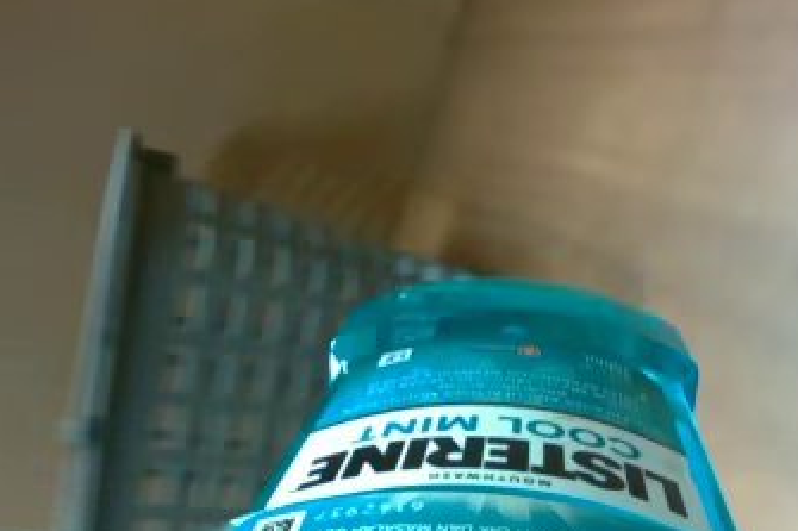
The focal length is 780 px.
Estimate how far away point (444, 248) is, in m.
0.71
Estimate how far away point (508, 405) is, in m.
0.09
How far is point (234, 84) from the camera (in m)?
0.74
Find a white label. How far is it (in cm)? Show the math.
Position in the image: (520, 448)
Edge pixels: (298, 450), (692, 478)
Span in pixels = √((692 - 298)² + (478 - 450)²) = 395 px
Actual span ≈ 4.6 cm
Distance = focal length · actual span / span in pixels = 780 · 4.6 / 395 = 9.1 cm
